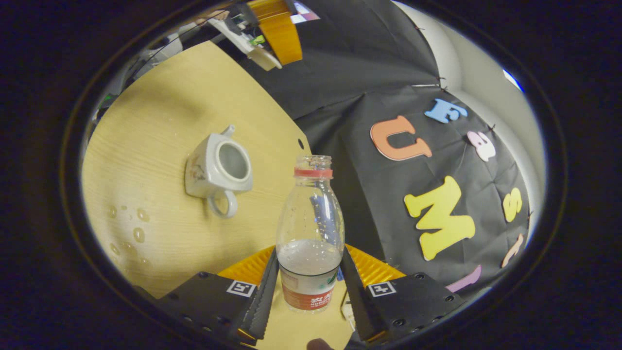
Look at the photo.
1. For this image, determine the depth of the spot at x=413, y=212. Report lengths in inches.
21.3 inches
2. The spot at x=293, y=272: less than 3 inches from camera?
no
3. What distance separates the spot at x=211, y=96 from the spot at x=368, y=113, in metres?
0.856 metres
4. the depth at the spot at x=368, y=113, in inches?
32.3 inches
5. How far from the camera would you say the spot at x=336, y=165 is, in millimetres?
750 millimetres
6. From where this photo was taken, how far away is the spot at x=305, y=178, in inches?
4.4 inches
